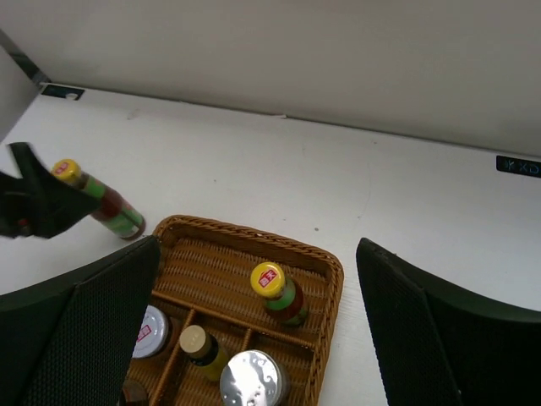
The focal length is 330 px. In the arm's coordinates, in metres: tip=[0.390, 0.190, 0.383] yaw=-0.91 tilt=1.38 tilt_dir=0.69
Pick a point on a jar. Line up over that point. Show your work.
Jar: at (254, 380)
Going straight down, the gripper lands at: (294, 335)
Gap right in the picture ≈ -0.033 m
Gap up in the picture ≈ -0.053 m
Picture right, in the arm's axes = (cos(yaw), sin(yaw)) = (cos(-0.91), sin(-0.91)) = (0.614, -0.790)
Picture up, in the arm's axes = (-sin(yaw), cos(yaw)) = (0.790, 0.614)
Move = gap right × picture right + gap up × picture up = -0.033 × (0.614, -0.790) + (-0.053) × (0.790, 0.614) = (-0.062, -0.006) m
Target = tip + move = (0.390, 0.190) + (-0.062, -0.006) = (0.328, 0.184) m
Distance to move = √((-0.062)² + (-0.006)²) = 0.062 m
Lined up to begin with (within 0.02 m)? 0.062 ≥ 0.02, so no
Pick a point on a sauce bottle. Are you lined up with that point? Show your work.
Sauce bottle: at (205, 353)
Going straight down, the gripper lands at: (294, 335)
Gap right in the picture ≈ -0.091 m
Gap up in the picture ≈ -0.027 m
Picture right, in the arm's axes = (cos(yaw), sin(yaw)) = (cos(-0.91), sin(-0.91)) = (0.614, -0.790)
Picture up, in the arm's axes = (-sin(yaw), cos(yaw)) = (0.790, 0.614)
Move = gap right × picture right + gap up × picture up = -0.091 × (0.614, -0.790) + (-0.027) × (0.790, 0.614) = (-0.077, 0.055) m
Target = tip + move = (0.390, 0.190) + (-0.077, 0.055) = (0.313, 0.245) m
Distance to move = √((-0.077)² + 0.055²) = 0.095 m
Lined up (within 0.02 m)? 0.095 ≥ 0.02, so no
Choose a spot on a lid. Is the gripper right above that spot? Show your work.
Lid: at (155, 326)
Going straight down, the gripper lands at: (294, 335)
Gap right in the picture ≈ -0.168 m
Gap up in the picture ≈ 0.005 m
Picture right, in the arm's axes = (cos(yaw), sin(yaw)) = (cos(-0.91), sin(-0.91)) = (0.614, -0.790)
Picture up, in the arm's axes = (-sin(yaw), cos(yaw)) = (0.790, 0.614)
Move = gap right × picture right + gap up × picture up = -0.168 × (0.614, -0.790) + 0.005 × (0.790, 0.614) = (-0.099, 0.136) m
Target = tip + move = (0.390, 0.190) + (-0.099, 0.136) = (0.291, 0.326) m
Distance to move = √((-0.099)² + 0.136²) = 0.168 m
Lined up (within 0.02 m)? 0.168 ≥ 0.02, so no
